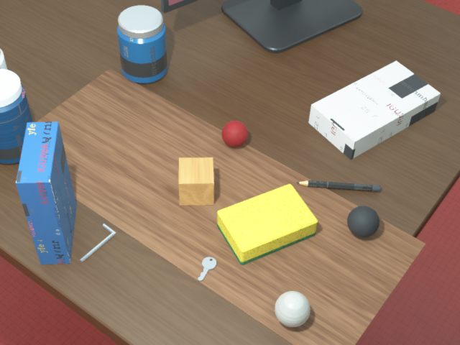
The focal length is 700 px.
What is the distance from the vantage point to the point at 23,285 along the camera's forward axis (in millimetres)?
1793

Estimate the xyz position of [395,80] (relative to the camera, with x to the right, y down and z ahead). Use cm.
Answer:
(26.1, -14.4, 110.7)

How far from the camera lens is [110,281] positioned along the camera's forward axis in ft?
2.936

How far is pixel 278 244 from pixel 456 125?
1.252 ft

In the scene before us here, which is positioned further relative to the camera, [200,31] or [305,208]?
[200,31]

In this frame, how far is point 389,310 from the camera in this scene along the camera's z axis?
1.775m

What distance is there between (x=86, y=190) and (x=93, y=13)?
1.378 feet

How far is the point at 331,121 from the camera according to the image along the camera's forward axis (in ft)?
3.422

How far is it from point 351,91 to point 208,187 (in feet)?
0.966

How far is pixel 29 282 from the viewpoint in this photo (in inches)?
70.84

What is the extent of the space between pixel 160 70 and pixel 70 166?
8.92 inches

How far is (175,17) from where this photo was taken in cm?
126.8

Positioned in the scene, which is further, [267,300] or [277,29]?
[277,29]

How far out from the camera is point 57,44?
1208 millimetres

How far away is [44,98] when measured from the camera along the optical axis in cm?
111.7

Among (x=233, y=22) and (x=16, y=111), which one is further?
(x=233, y=22)

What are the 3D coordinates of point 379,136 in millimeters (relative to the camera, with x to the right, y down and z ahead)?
(225, -54, 1055)
